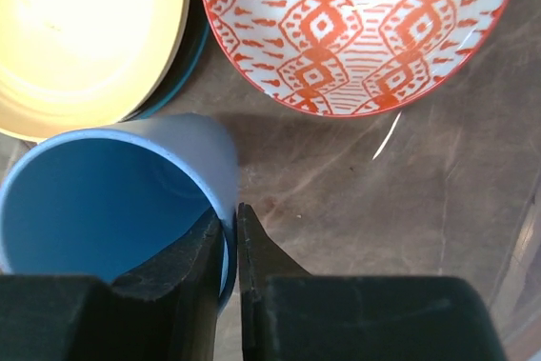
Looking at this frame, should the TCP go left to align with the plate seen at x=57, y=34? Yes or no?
Yes

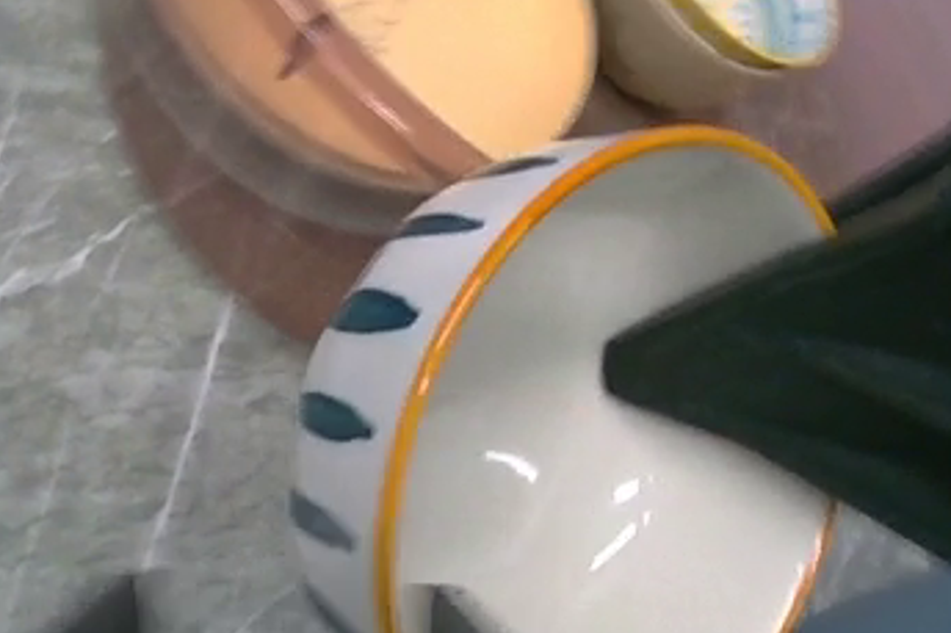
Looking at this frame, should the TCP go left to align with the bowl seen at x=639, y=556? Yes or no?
No

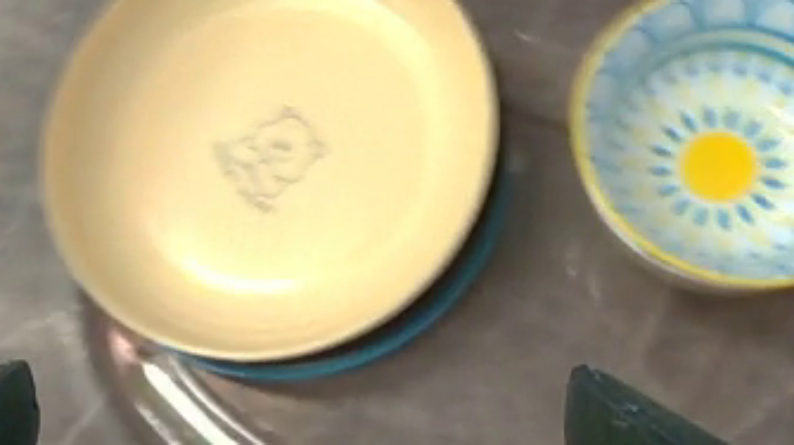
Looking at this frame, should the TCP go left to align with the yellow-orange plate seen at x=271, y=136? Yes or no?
Yes

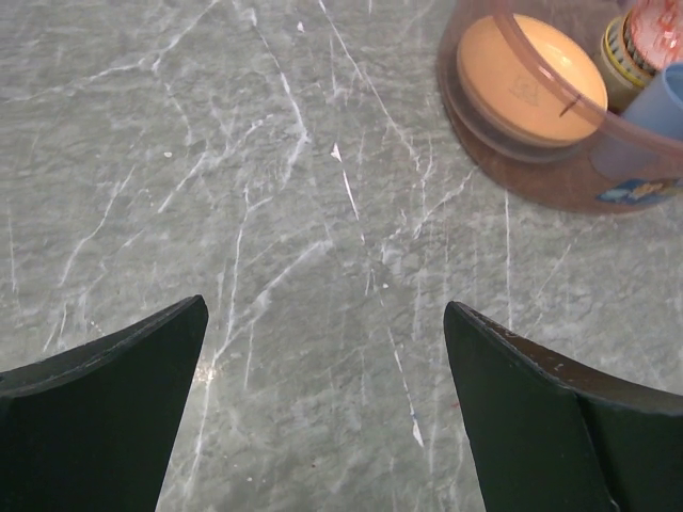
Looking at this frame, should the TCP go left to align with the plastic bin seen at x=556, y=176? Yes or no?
No

